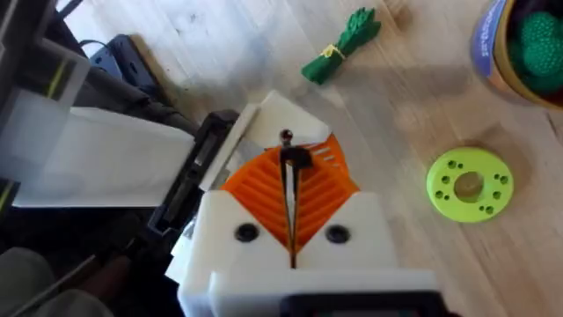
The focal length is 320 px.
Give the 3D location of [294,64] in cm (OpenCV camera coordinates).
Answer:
(1.1, -11.0, 39.6)

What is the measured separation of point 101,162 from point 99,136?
0.62 inches

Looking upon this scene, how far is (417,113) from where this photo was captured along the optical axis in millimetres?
382

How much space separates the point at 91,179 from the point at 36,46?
0.243 ft

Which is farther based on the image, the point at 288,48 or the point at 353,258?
the point at 288,48

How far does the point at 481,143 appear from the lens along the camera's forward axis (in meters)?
0.377

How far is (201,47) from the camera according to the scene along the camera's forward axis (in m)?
0.413

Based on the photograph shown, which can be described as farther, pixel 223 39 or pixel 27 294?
pixel 27 294

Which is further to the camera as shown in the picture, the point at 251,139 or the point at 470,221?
the point at 470,221

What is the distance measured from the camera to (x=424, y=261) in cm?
41.3

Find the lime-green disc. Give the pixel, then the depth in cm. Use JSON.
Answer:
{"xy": [468, 183], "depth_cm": 38.2}

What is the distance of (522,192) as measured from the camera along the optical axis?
37.9cm

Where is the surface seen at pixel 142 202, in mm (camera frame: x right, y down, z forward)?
(-94, 32, 212)

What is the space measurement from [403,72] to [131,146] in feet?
1.016

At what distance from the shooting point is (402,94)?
15.00 inches

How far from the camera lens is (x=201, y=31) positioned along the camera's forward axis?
0.408 metres

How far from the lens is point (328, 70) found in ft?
1.216

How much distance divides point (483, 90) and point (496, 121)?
39 mm
